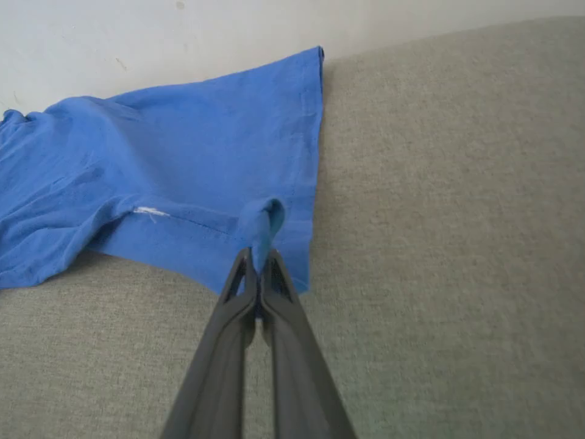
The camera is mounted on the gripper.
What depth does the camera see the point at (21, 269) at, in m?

0.199

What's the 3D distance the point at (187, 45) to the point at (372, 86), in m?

0.280

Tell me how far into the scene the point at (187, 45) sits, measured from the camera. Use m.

0.394

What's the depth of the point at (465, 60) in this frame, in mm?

259

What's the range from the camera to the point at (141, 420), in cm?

14.7

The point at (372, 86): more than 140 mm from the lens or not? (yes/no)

yes

